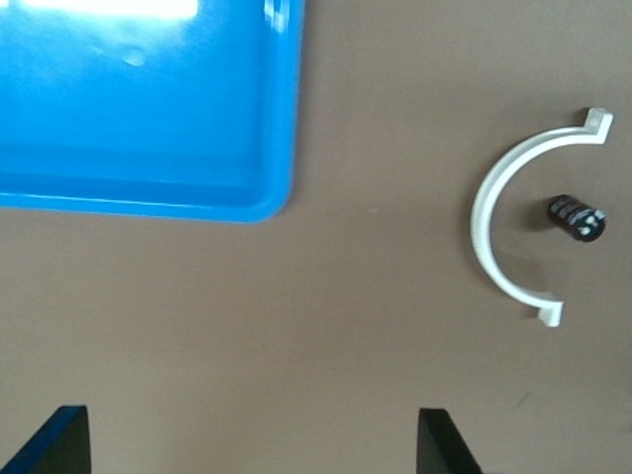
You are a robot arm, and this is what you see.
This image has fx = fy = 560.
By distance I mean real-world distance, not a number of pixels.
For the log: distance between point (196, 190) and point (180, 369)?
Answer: 19.0 cm
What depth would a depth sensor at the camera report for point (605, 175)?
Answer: 50.7 cm
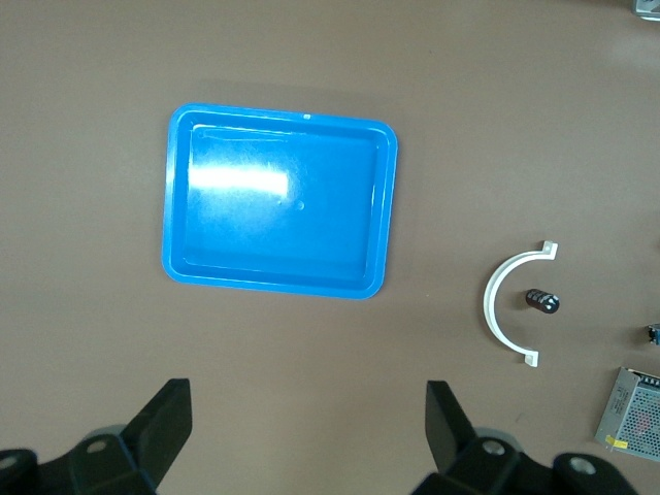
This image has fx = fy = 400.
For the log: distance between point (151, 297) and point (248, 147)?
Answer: 27.8 cm
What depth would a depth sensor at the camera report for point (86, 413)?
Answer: 64.2 cm
